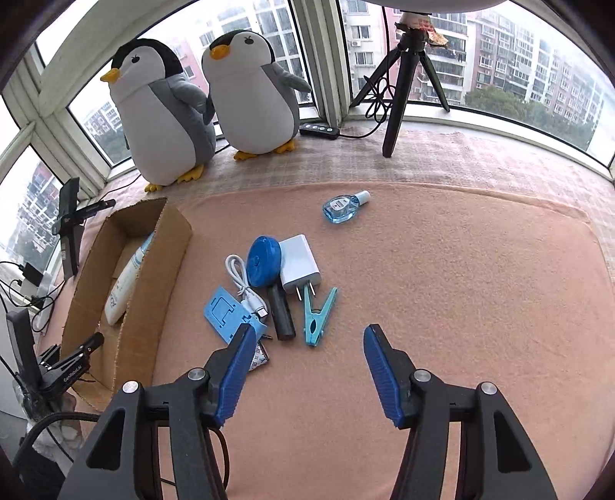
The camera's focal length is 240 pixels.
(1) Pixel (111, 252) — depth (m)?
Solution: Roughly 0.286 m.
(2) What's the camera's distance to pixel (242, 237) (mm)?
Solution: Close to 271 mm.
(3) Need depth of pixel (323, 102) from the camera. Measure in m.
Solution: It's 0.326 m away.
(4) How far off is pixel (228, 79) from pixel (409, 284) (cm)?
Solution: My estimate is 33.7 cm.
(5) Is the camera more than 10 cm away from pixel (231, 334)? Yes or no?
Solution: yes
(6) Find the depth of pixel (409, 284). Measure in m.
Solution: Roughly 0.208 m.
